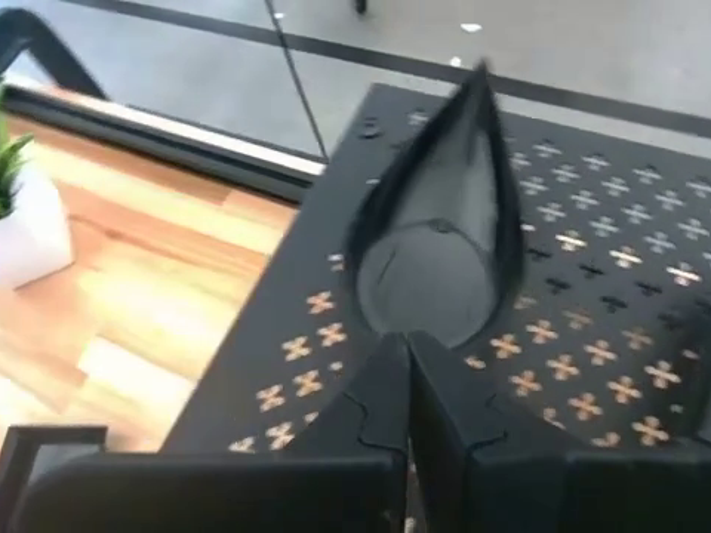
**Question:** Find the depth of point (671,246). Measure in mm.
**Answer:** 141

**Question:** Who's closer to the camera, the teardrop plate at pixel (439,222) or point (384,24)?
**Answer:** teardrop plate at pixel (439,222)

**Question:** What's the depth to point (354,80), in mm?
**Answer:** 1597

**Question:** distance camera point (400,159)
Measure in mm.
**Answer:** 148

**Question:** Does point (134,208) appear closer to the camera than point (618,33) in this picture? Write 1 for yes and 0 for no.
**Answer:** 1

